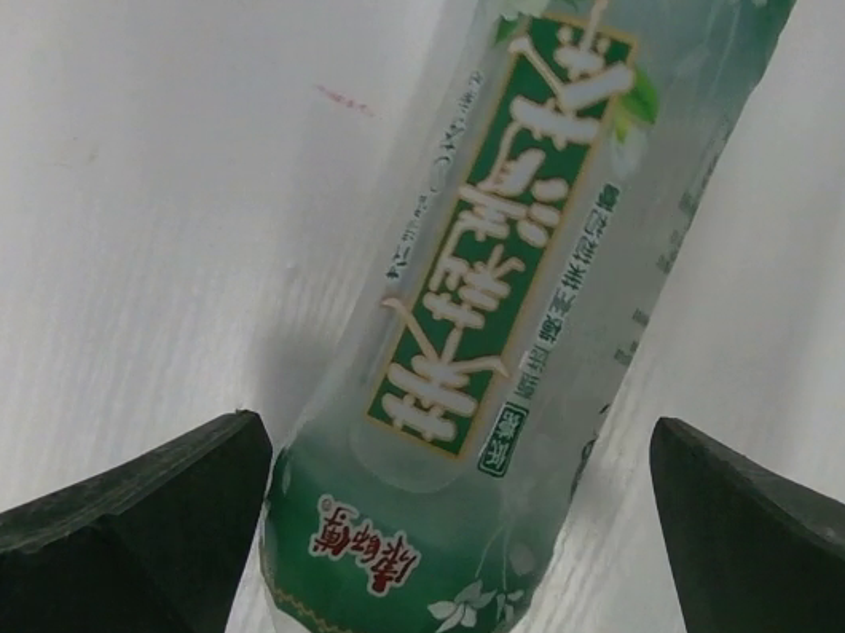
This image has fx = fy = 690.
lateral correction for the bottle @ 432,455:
0.003 metres to the left
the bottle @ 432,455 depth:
0.129 metres
